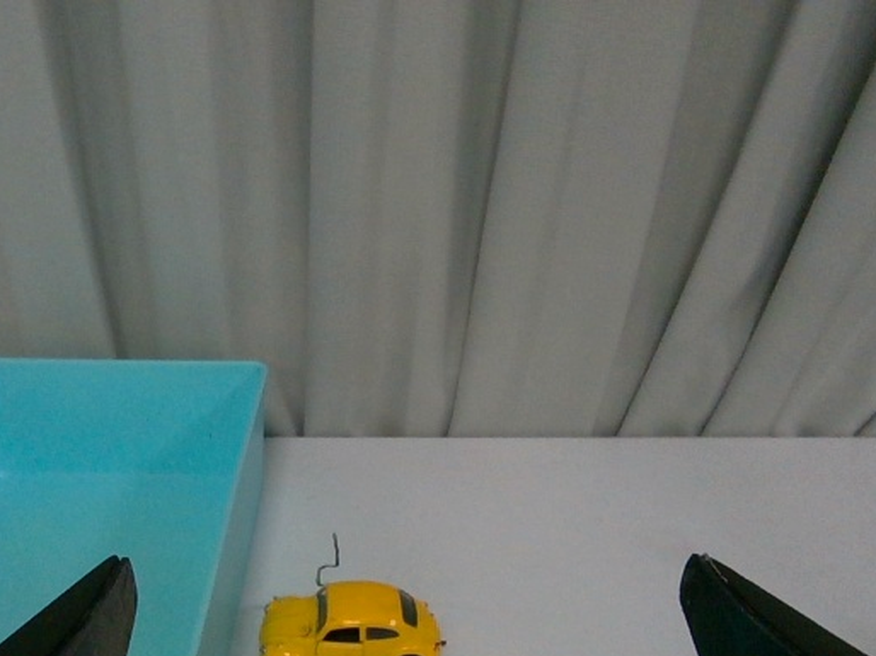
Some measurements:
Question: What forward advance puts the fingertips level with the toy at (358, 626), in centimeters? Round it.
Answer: 19 centimeters

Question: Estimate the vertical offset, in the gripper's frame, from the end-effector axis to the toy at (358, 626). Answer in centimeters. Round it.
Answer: down: 22 centimeters

